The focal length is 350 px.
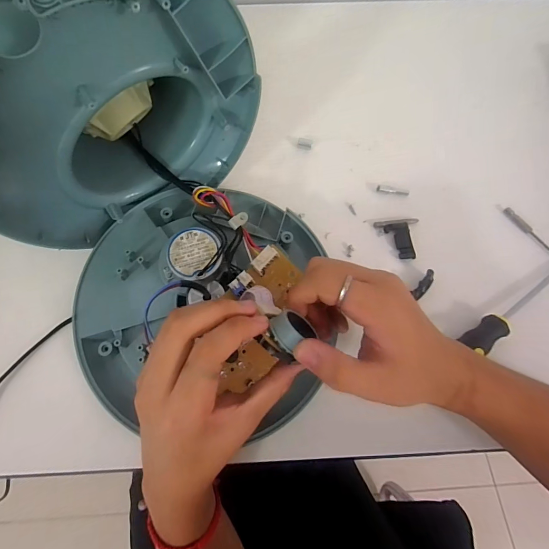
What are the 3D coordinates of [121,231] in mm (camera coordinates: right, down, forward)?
(-152, -44, 331)

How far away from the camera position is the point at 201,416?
208mm

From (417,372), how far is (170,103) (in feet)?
1.090

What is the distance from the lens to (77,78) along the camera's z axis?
0.223 m

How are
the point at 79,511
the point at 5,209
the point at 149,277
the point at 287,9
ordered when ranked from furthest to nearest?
1. the point at 79,511
2. the point at 287,9
3. the point at 149,277
4. the point at 5,209

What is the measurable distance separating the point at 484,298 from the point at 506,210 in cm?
10.9

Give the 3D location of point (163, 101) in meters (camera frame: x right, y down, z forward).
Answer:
(-0.120, -0.185, 0.348)

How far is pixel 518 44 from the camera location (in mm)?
486

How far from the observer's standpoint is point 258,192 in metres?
0.400

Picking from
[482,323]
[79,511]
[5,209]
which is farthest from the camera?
[79,511]

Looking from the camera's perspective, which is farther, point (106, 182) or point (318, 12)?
point (318, 12)

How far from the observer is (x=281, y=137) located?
1.389 feet

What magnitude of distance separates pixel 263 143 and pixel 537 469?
0.387m

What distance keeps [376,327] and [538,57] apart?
49.0 cm

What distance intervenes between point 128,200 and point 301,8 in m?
0.388

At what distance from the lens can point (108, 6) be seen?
0.198 metres

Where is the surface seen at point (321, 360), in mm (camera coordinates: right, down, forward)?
(27, 51, 227)

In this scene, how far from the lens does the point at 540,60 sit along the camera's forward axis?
479mm

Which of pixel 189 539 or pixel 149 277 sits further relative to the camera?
pixel 149 277

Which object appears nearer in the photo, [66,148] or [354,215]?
[66,148]

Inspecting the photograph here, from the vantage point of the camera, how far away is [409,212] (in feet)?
1.326

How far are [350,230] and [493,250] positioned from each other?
0.492 ft

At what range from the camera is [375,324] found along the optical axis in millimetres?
237
